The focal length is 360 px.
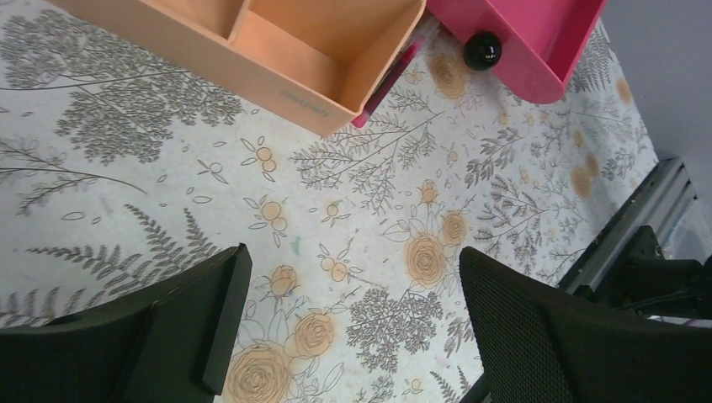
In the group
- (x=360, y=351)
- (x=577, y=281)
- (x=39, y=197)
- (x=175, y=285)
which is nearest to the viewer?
(x=175, y=285)

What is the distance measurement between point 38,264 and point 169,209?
6.0cm

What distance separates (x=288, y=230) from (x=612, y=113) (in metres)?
0.499

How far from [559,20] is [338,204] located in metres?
0.308

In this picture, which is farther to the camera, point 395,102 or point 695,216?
point 695,216

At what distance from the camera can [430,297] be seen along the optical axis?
280 millimetres

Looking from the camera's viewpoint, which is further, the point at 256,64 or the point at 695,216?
the point at 695,216

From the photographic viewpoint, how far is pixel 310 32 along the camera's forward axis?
0.806 feet

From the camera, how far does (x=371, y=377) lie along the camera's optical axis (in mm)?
242

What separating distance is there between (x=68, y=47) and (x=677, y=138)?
78.8 cm

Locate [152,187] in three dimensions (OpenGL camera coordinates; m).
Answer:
(-0.111, 0.008, -0.196)

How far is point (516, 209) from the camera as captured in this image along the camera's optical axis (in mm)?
352

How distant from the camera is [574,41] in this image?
0.338 meters

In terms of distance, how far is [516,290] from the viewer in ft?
0.311

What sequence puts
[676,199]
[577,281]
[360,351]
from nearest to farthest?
[360,351], [577,281], [676,199]

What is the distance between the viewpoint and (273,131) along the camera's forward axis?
0.237 metres

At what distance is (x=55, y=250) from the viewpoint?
0.171 m

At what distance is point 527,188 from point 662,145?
425mm

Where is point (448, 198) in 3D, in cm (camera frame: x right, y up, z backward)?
(7.9, 0.2, -30.8)

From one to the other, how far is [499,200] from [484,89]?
112 millimetres

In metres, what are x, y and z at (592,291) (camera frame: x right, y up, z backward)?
(0.257, -0.098, -0.388)

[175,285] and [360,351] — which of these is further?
[360,351]

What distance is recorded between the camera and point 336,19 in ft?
0.753
